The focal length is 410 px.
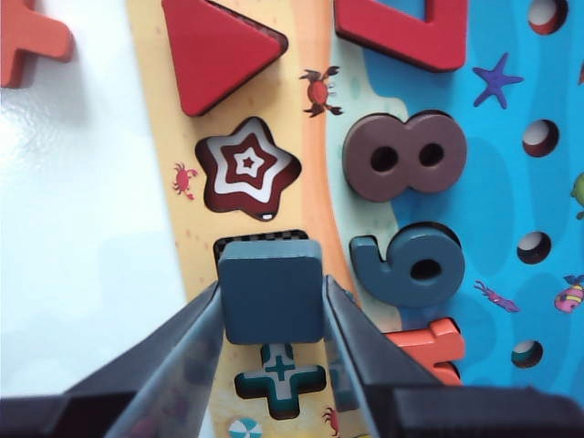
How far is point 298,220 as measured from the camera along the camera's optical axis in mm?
145

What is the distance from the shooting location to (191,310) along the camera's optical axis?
0.316 feet

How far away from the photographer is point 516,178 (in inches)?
5.64

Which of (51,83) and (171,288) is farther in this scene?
(171,288)

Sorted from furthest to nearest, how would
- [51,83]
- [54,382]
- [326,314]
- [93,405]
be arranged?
[54,382]
[51,83]
[326,314]
[93,405]

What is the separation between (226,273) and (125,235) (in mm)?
55

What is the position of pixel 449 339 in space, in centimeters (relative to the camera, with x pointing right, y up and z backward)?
(5.6, -4.5, -15.2)

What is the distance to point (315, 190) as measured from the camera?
142 millimetres

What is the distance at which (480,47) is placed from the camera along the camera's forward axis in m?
0.131

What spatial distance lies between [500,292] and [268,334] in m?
0.092

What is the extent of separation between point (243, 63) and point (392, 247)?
0.077m

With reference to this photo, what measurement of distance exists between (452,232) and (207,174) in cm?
8.8

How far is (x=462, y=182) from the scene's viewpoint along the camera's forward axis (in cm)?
14.2

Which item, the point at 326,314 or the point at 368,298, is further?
the point at 368,298

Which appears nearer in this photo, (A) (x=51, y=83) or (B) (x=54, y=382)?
(A) (x=51, y=83)

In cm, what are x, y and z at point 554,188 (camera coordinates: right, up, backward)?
(8.9, 1.0, -14.5)

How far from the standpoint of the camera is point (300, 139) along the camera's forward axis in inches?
5.41

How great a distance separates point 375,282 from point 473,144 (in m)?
0.057

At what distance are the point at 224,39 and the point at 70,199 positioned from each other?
0.238 feet

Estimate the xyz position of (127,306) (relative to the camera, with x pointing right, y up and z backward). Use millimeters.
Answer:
(-63, -33, -153)

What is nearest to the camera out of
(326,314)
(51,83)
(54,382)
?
(326,314)

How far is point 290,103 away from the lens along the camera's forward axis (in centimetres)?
13.4

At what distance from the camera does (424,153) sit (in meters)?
0.137
